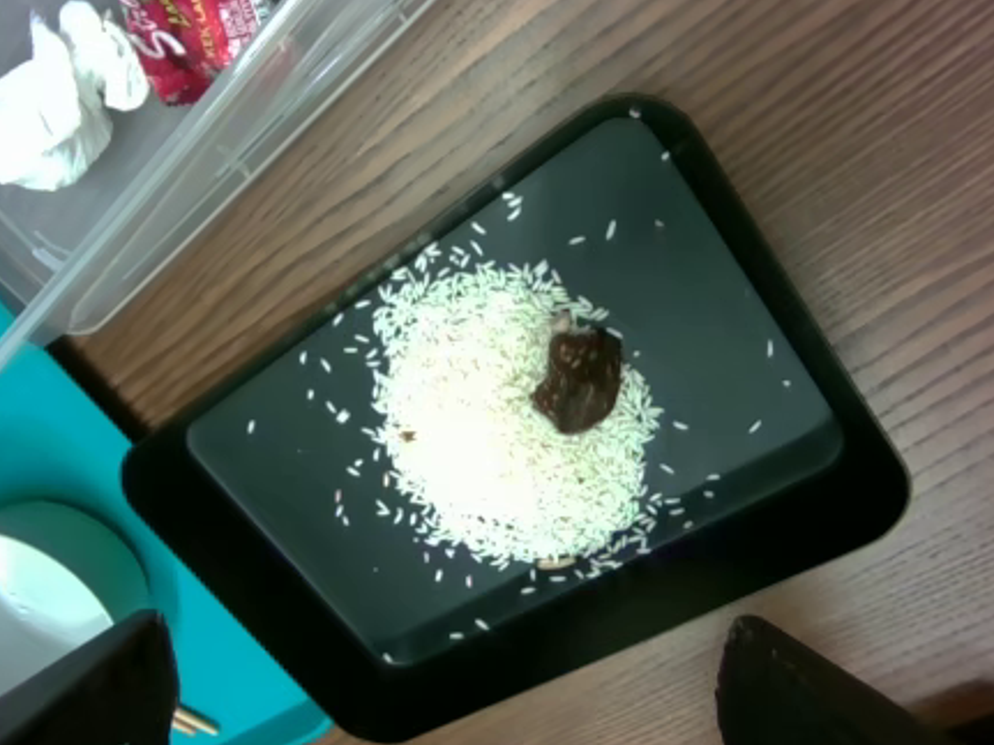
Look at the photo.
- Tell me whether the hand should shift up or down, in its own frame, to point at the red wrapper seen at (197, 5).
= up
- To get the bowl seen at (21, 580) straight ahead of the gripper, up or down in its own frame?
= down
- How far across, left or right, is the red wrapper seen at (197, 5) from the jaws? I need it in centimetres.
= 8.7 left
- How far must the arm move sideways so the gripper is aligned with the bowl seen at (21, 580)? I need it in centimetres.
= 23.1 left
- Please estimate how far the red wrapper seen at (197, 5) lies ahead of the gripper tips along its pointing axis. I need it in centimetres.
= 21.5
